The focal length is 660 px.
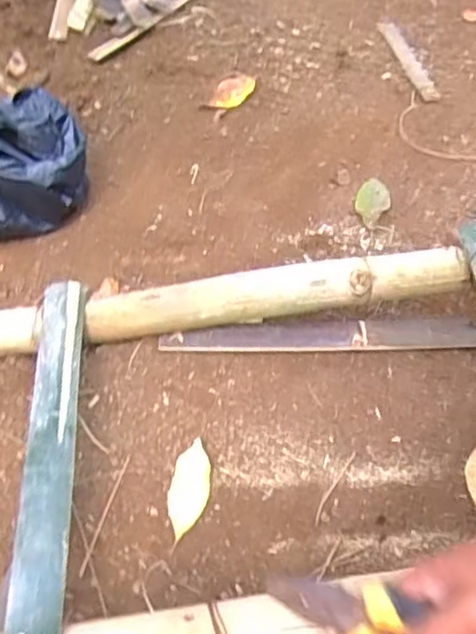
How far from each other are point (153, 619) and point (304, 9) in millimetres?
998

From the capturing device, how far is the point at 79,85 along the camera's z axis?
3.210ft

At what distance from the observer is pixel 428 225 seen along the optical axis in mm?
823

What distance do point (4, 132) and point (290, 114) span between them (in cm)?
39.4

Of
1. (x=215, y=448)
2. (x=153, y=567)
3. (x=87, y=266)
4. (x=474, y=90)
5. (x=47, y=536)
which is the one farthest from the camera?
(x=474, y=90)

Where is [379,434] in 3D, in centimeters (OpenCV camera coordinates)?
(14.0, 11.6, 64.3)

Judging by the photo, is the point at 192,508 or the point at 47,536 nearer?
the point at 47,536

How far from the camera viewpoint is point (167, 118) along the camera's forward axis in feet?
3.130

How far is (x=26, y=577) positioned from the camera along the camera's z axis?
20.08 inches

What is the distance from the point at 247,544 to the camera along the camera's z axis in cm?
59.2

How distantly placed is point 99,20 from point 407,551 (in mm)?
901

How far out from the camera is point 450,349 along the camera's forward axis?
0.694 metres

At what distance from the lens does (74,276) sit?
0.805 metres

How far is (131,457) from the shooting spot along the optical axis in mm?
652

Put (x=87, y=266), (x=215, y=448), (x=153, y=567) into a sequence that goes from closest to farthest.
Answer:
1. (x=153, y=567)
2. (x=215, y=448)
3. (x=87, y=266)

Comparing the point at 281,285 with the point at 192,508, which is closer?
the point at 192,508

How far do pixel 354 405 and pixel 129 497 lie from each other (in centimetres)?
23.8

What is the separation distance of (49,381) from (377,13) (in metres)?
0.902

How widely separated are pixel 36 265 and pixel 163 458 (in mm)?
319

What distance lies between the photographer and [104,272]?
2.637 ft

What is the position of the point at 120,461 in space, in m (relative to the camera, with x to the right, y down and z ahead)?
(-0.115, 0.142, 0.651)

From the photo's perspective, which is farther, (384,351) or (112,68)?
(112,68)

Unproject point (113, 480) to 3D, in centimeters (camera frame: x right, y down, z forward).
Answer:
(-11.9, 15.7, 63.9)
